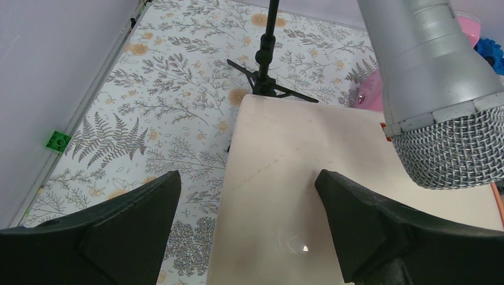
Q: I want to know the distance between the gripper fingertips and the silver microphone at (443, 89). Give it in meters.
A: 0.101 m
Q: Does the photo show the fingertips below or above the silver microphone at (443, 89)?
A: below
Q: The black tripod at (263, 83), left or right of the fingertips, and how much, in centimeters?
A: right 1.8 cm
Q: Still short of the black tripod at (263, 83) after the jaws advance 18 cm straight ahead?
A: yes
